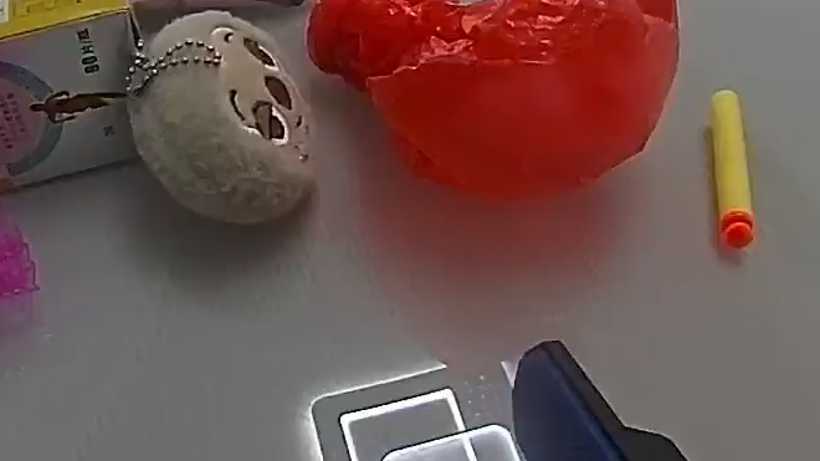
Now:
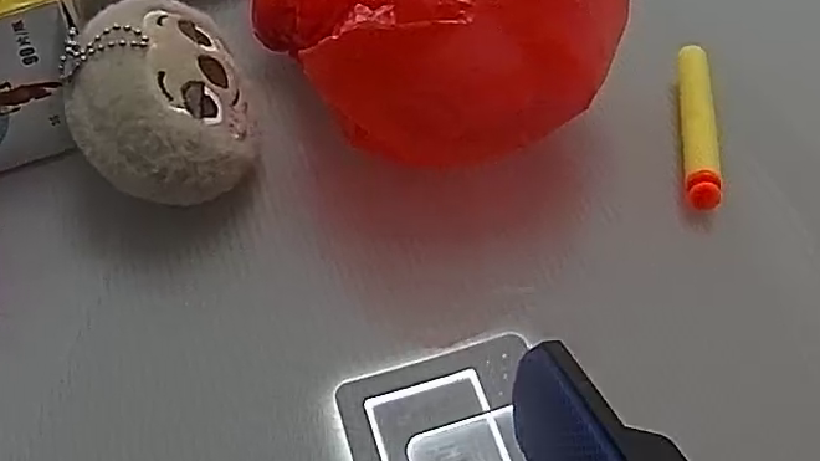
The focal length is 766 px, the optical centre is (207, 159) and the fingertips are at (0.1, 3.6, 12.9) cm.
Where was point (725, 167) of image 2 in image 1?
[756, 209]
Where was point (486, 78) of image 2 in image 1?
[551, 117]
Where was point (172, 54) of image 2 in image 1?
[241, 72]
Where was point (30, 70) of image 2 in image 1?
[91, 79]
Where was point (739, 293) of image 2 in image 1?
[764, 330]
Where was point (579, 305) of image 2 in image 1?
[615, 336]
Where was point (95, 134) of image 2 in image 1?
[163, 150]
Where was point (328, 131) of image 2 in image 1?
[384, 157]
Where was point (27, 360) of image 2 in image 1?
[83, 376]
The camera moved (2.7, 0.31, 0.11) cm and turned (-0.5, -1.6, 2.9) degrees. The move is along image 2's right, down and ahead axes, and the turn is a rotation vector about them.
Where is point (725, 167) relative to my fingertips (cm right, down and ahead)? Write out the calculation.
Same point in image 1: (756, 209)
Lens distortion: too large to triangulate
Estimated depth: about 22.4 cm
Right of the camera: about 18.2 cm
Down from the camera: about 0.3 cm
From the fingertips = (right, down, depth) - fingertips = (18.2, 0.3, 22.4) - (0.1, 3.6, 12.9) = (18.1, -3.3, 9.5) cm
Between the fingers? no
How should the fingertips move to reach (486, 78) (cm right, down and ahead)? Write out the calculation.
Same point in image 1: (551, 117)
Lens distortion: too large to triangulate
Estimated depth: about 19.0 cm
Right of the camera: about 7.3 cm
Down from the camera: about -2.1 cm
From the fingertips = (right, down, depth) - fingertips = (7.3, -2.1, 19.0) - (0.1, 3.6, 12.9) = (7.2, -5.7, 6.1) cm
Between the fingers? no
